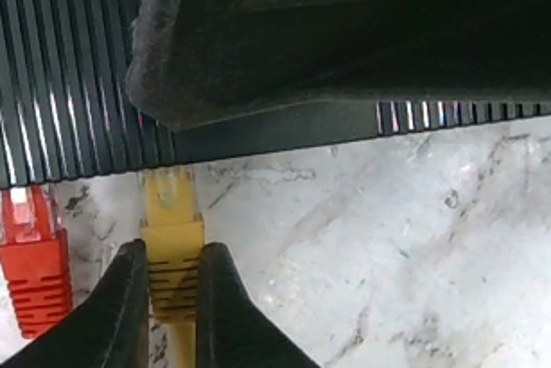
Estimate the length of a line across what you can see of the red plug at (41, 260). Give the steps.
Physical span ~ 1.3 cm
Edges: (2, 268), (67, 255)
Apparent span = sqrt((67 - 2)**2 + (268 - 255)**2) = 66 px
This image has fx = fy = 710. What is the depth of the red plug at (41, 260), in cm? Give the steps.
Distance = focal length * physical span / apparent span = 710 * 1.3 / 66 = 14.0 cm
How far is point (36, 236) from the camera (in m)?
0.14
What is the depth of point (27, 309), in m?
0.14
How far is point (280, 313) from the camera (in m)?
0.16
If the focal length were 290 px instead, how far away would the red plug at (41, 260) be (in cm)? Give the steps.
Distance = focal length * physical span / apparent span = 290 * 1.3 / 66 = 5.7 cm
